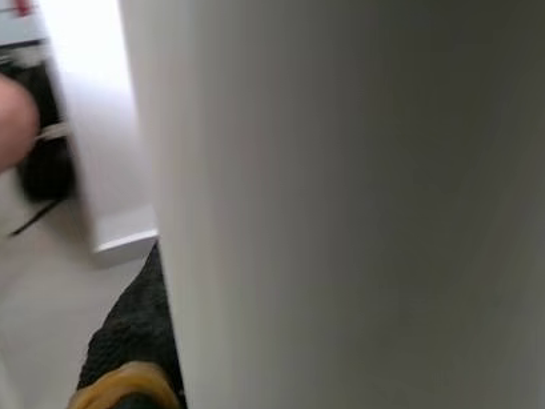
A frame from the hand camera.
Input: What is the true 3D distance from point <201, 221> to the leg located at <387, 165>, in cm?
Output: ~2.0 centimeters
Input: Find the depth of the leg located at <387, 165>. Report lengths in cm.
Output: Depth: 4.4 centimeters.
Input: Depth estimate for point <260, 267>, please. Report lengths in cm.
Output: About 5.1 centimeters from the camera.
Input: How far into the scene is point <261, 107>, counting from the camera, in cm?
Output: About 4.4 centimeters from the camera.
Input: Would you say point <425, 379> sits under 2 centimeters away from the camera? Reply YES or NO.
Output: NO
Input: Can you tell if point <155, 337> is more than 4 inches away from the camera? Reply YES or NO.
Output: NO
